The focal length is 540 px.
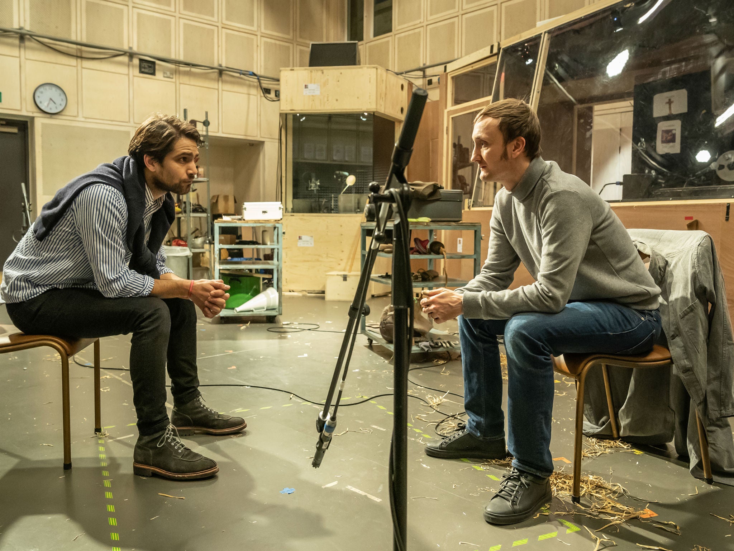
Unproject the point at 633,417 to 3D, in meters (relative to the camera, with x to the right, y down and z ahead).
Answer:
(1.04, 0.55, 2.13)

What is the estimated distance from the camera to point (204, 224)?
859 cm

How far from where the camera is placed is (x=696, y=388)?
1.79m

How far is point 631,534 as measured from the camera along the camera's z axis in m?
1.51

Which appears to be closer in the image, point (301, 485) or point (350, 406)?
point (301, 485)

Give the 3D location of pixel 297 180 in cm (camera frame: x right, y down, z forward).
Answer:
(-88, -120, 688)

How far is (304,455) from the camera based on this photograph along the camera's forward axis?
203 cm

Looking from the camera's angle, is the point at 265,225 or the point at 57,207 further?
the point at 265,225

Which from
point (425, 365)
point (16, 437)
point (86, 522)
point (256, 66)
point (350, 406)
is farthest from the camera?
point (256, 66)

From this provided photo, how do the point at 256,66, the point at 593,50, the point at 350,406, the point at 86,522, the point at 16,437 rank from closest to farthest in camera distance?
the point at 86,522 < the point at 16,437 < the point at 350,406 < the point at 593,50 < the point at 256,66

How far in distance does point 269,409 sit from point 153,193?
1.10 metres

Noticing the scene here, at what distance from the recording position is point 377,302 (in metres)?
6.32

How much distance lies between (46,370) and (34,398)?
561 millimetres

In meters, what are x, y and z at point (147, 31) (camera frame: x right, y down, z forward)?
(-3.15, -3.50, 7.82)

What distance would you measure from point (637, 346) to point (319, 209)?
5.32 m

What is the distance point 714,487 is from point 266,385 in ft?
6.63

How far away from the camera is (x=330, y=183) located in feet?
22.5

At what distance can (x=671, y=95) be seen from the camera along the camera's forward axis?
3854 millimetres

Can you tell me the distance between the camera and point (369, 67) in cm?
650

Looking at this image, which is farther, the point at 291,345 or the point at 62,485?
the point at 291,345

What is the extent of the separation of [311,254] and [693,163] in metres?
4.21

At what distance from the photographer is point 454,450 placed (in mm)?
2025

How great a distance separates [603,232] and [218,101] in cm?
775
